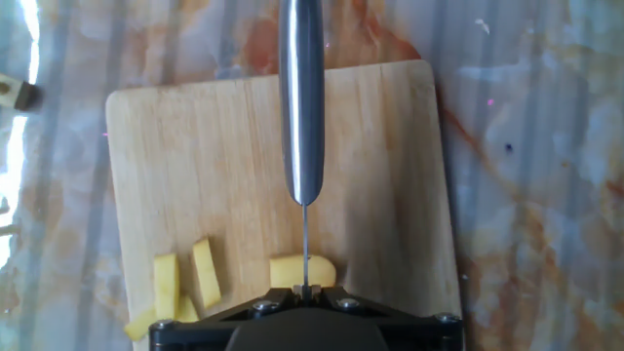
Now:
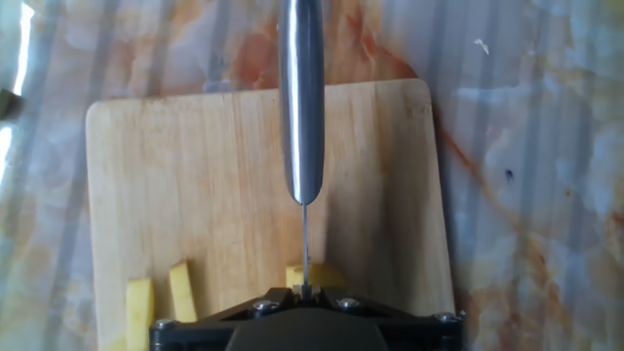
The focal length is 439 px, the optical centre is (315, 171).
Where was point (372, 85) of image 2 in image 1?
[378, 67]
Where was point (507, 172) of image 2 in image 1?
[507, 146]
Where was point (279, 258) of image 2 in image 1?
[293, 232]
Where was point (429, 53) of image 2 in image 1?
[431, 33]
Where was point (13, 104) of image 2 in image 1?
[34, 96]
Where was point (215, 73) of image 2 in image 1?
[226, 59]
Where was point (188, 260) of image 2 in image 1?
[209, 237]
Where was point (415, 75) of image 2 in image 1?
[419, 56]
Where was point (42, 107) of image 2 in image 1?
[62, 97]
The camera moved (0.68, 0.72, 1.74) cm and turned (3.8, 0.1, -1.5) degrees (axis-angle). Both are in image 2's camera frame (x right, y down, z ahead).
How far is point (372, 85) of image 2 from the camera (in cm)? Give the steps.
Match in image 1: (378, 67)
Lens distortion: small
Corrected for the turn = (378, 67) rotated by (-3.8, -0.1, 1.5) degrees = (379, 99)
Disparity in y = 99 - 85 = 14 px
Pixels from centre = 99 - 171 = -72 px
Depth = (focal length · move down - pixels from centre · move ahead) / disparity = (439 · 0.72 - (-72) · 1.74) / 14 = (316.08 - (-125.28)) / 14 = 441.36 / 14 = 31.5 cm
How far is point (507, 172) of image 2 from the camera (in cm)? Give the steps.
Match in image 1: (507, 146)
Lens distortion: small
Corrected for the turn = (507, 146) rotated by (-3.8, -0.1, 1.5) degrees = (506, 180)
Disparity in y = 180 - 172 = 8 px, too small to triangulate
Estimated depth ≈ 32.7 cm
